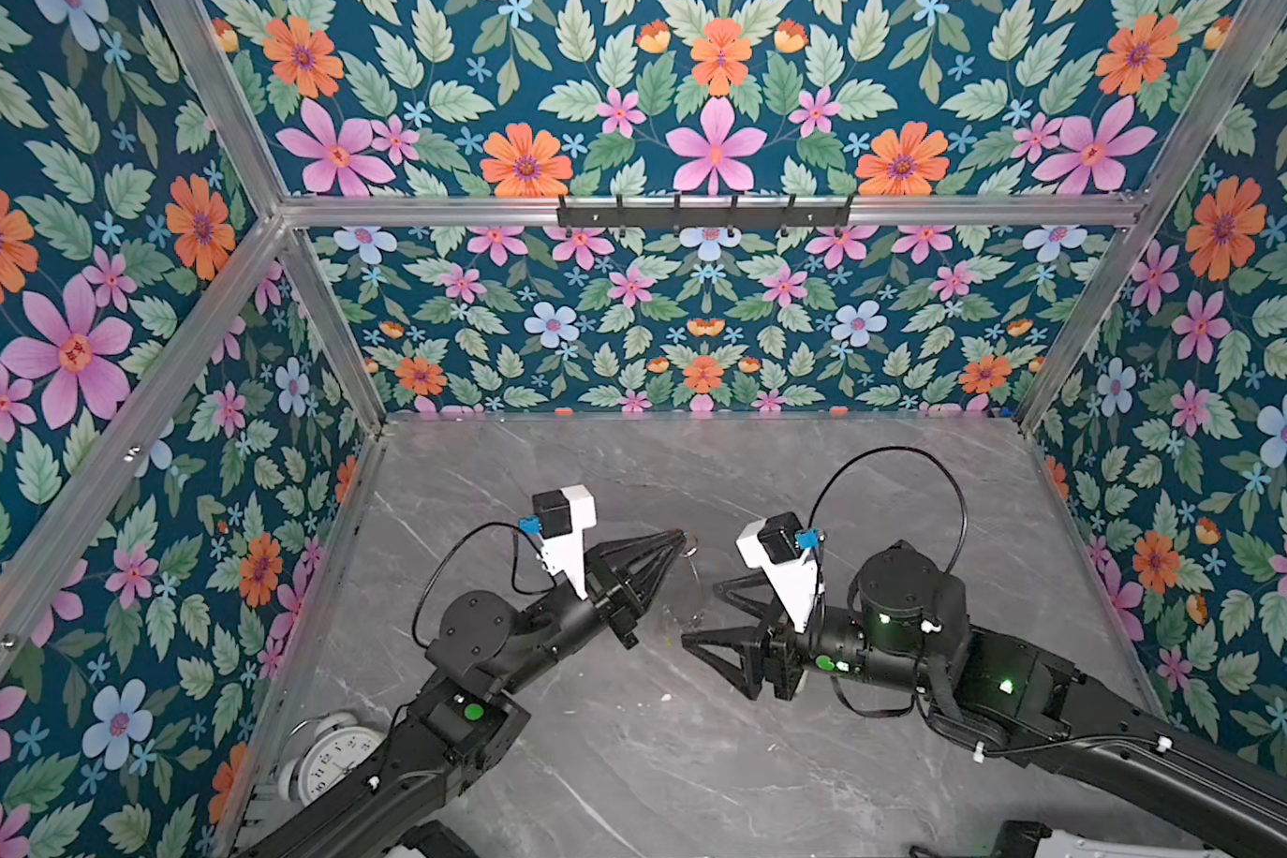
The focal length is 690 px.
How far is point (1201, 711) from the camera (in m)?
0.888
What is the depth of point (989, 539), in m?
1.072
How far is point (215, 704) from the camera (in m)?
0.863
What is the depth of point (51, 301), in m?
0.631
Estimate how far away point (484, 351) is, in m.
1.160
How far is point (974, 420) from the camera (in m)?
1.252
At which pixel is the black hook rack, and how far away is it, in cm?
(736, 215), 94.0 cm
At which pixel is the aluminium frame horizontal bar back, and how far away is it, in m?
(296, 214), 0.945 m
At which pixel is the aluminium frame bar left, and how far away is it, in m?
(52, 561), 0.593 m
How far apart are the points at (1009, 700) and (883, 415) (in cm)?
85.0
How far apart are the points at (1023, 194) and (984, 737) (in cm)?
78.7
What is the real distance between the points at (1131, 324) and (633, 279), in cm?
74.0
